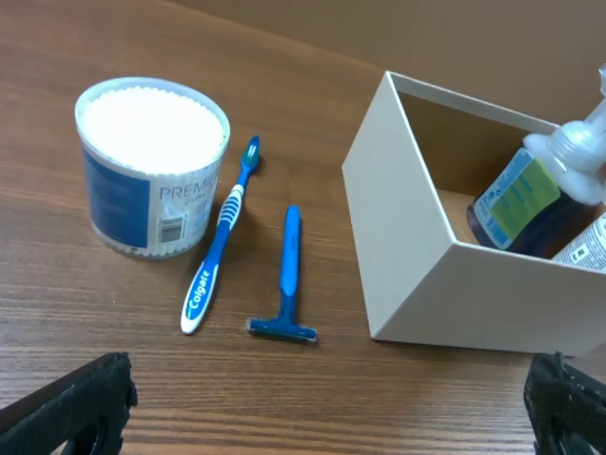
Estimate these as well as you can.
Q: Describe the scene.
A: A round tub of white cotton swabs, a blue and white toothbrush and a blue razor sit on a brown wood-grain surface. To the right is an open white box with bottles inside. Two black gripper fingers show at the lower corners.
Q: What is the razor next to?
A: The blue razor is next to the blue and white toothbrush.
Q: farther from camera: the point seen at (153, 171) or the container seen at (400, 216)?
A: The container.
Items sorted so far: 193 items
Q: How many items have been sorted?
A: So far, 193 items have been sorted.
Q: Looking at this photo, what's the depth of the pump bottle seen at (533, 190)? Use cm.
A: 32.1 centimeters.
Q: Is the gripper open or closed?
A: It is open.
